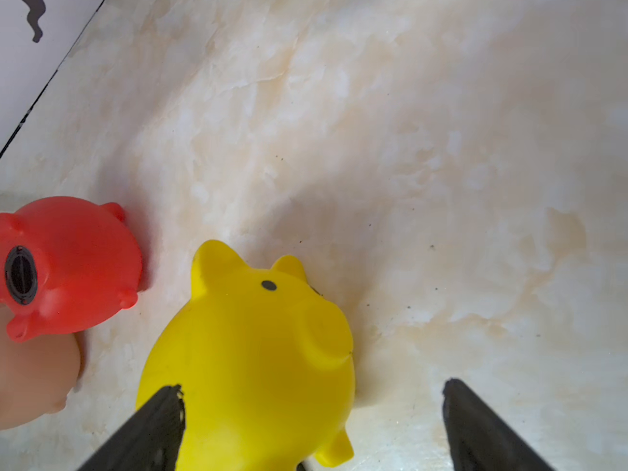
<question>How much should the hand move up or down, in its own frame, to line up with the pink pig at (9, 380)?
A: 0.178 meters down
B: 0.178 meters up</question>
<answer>A</answer>
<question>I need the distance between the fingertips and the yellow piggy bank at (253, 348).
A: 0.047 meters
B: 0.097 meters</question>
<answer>A</answer>
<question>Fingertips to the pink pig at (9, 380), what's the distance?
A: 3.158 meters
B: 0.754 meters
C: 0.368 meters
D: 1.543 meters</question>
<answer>C</answer>
